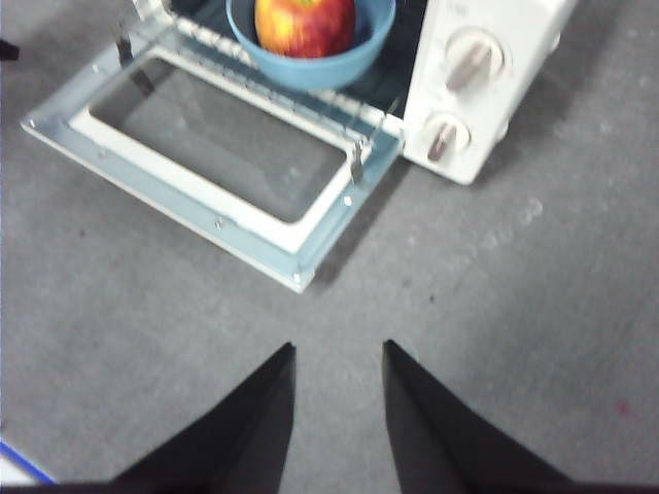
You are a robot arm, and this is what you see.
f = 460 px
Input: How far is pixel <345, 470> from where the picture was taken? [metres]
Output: 0.325 m
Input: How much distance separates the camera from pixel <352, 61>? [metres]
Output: 0.322 m
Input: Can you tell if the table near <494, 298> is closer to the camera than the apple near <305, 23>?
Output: no
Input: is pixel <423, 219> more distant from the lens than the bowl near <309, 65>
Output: yes
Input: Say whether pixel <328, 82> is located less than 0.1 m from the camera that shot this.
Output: no
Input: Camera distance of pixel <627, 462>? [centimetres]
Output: 32.8 cm
